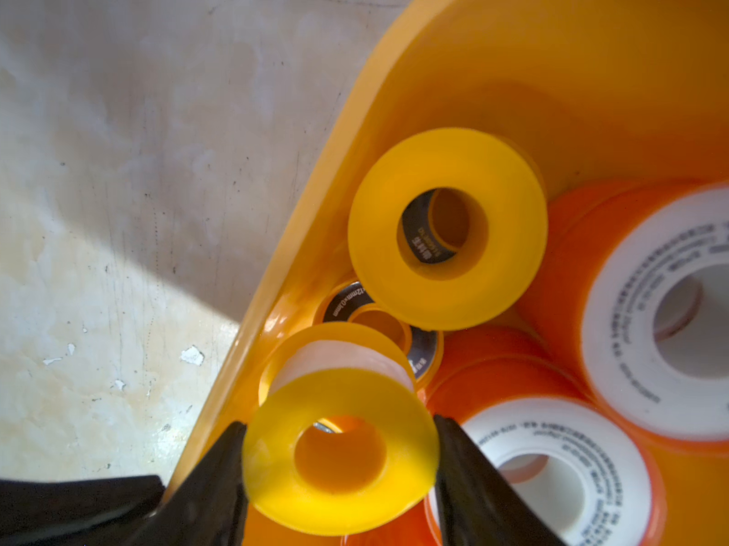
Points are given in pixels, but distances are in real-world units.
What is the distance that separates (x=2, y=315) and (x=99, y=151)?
0.122m

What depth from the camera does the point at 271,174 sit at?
0.141m

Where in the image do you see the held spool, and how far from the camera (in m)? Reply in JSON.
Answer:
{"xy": [274, 477], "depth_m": 0.089}

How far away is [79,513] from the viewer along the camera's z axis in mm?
84

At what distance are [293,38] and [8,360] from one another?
0.248 m

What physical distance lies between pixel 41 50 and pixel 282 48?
121mm

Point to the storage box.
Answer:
(368, 118)

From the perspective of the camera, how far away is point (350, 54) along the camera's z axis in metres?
0.127

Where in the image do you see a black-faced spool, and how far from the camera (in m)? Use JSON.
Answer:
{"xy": [341, 299], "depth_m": 0.134}

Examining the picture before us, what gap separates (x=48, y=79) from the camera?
0.448 ft

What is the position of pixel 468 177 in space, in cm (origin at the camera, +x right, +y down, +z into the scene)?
(3.1, -2.7, 9.5)

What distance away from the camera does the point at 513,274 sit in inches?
3.94

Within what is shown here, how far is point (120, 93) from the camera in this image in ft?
0.447

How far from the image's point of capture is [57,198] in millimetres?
150

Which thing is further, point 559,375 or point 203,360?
point 203,360

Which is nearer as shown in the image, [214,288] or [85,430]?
[214,288]

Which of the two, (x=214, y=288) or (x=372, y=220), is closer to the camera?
(x=372, y=220)

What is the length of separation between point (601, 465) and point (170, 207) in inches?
7.81

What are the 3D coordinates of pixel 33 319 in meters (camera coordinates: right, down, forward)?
(-0.198, 0.026, 0.169)

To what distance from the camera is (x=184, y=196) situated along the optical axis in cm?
14.6
